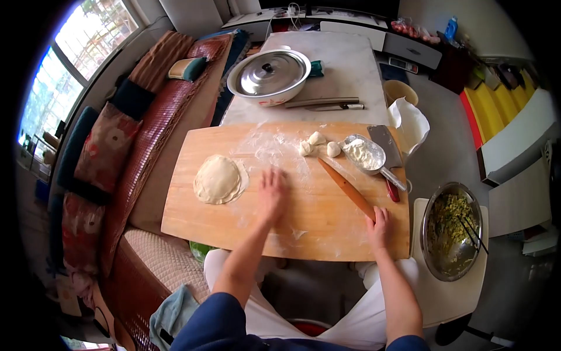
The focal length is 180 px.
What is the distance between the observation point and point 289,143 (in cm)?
64.9

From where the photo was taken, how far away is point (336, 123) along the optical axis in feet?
2.167

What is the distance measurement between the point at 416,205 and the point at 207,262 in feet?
2.437

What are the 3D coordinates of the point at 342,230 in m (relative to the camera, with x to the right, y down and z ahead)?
(0.160, 0.142, 0.523)

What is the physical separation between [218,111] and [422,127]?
52.45 inches

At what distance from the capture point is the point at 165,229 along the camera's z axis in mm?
587

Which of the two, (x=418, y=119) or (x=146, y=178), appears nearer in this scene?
(x=418, y=119)

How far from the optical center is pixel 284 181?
59.2 centimetres

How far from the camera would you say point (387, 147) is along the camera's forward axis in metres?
0.571

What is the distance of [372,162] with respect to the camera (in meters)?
0.567

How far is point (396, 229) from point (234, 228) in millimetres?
518

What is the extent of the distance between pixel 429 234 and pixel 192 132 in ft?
3.604

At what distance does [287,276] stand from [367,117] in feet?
2.935

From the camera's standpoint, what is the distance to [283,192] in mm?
569

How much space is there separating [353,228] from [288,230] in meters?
0.201

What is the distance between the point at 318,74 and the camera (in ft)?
2.498

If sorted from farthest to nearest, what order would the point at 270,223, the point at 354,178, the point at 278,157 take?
the point at 278,157
the point at 354,178
the point at 270,223

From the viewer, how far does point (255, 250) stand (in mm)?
414

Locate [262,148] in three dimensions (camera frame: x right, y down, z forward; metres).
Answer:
(-0.103, -0.132, 0.661)

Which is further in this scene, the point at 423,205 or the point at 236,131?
the point at 236,131

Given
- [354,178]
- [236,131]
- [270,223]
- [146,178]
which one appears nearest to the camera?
[270,223]

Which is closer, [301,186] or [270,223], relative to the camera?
[270,223]

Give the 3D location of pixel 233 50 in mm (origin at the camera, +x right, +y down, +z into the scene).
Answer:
(-466, -1082, 1117)
